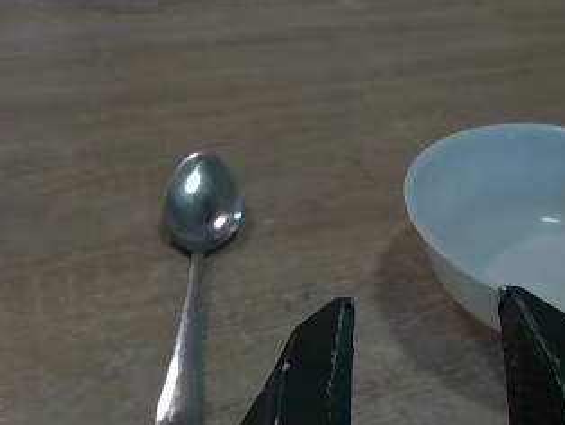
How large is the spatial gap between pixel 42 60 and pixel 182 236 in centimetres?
24.7

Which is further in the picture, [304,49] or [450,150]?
[304,49]

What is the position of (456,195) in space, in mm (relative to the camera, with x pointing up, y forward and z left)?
(7, 323, -77)

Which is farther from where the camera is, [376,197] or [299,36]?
[299,36]

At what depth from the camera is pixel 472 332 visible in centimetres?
29.6

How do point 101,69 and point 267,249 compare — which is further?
point 101,69

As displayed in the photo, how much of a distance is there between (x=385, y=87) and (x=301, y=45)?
9.0 cm

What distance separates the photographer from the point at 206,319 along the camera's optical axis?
303mm

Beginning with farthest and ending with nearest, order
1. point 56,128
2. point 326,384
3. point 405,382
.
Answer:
point 56,128, point 405,382, point 326,384

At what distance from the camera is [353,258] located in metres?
0.338

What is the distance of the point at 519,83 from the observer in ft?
1.700

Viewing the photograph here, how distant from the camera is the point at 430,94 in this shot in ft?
1.635

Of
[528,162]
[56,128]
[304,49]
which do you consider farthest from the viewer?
[304,49]

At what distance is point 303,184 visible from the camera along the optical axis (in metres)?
0.394

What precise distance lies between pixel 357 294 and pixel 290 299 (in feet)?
0.093

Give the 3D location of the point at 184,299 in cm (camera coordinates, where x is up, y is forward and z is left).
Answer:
(-3.7, 31.4, 3.9)

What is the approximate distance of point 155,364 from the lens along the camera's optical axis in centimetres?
28.2

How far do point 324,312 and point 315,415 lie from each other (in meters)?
0.024

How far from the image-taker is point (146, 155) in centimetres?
41.9

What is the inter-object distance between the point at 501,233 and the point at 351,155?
11.5 centimetres

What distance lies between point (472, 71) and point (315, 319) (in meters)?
0.470

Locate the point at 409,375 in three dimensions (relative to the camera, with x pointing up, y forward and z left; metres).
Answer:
(-0.062, 0.276, -0.048)

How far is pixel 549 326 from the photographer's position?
0.295ft
